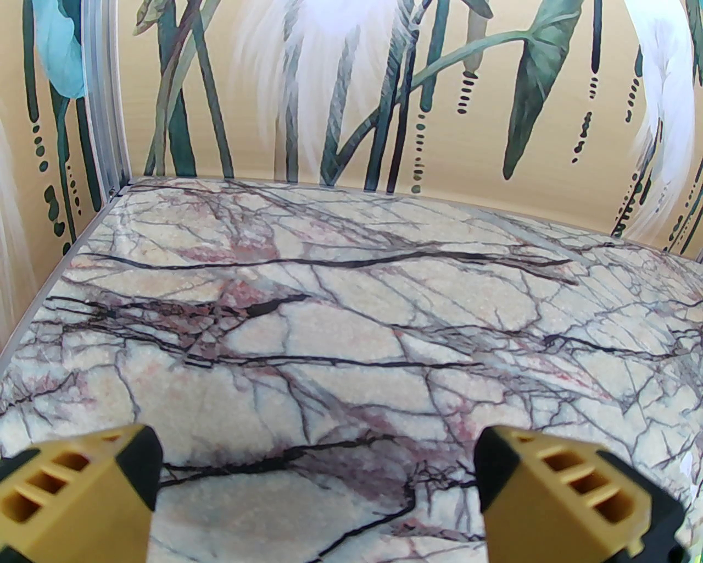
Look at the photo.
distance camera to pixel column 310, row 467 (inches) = 7
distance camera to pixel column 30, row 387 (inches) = 7
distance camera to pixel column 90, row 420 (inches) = 7
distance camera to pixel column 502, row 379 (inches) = 9
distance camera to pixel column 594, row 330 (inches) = 11
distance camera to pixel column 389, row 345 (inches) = 10
